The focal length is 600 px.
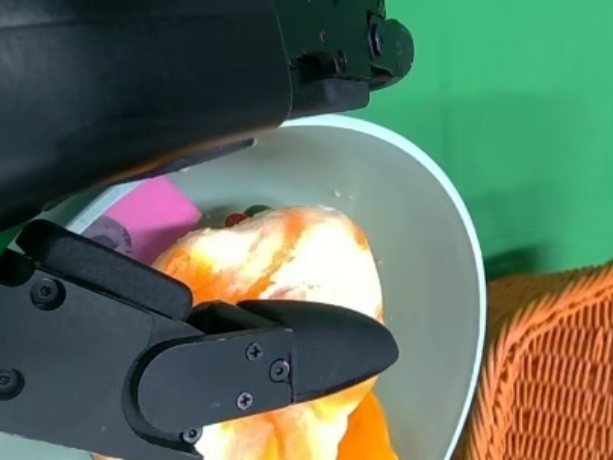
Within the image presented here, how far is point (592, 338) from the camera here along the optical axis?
411 millimetres

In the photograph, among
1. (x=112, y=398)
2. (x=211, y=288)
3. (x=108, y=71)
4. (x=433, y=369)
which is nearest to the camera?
(x=108, y=71)

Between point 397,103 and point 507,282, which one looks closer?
point 397,103

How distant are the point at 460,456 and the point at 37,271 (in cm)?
26.4

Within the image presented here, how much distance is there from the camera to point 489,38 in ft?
1.135

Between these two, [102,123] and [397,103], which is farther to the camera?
[397,103]

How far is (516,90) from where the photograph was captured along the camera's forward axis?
37.2cm

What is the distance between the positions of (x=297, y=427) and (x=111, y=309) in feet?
0.329

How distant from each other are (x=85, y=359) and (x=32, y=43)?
54mm

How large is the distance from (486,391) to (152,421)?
203 mm

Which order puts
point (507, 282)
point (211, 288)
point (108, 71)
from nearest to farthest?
point (108, 71) < point (211, 288) < point (507, 282)

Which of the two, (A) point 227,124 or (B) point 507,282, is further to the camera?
(B) point 507,282

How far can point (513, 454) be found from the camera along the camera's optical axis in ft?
1.515

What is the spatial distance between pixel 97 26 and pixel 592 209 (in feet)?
1.506

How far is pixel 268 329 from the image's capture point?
0.123 m

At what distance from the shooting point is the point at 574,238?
453 millimetres

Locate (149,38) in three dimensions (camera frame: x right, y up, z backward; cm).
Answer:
(-2.1, 2.5, -8.1)

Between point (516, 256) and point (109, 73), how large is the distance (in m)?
0.379

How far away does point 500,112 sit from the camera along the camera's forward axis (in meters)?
0.367

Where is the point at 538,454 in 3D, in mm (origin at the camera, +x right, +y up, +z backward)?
(182, -177, -450)

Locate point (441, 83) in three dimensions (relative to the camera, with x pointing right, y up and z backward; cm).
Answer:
(7.4, 7.9, -33.1)

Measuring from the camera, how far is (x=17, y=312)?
0.304 ft

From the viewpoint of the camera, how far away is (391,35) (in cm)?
16.6
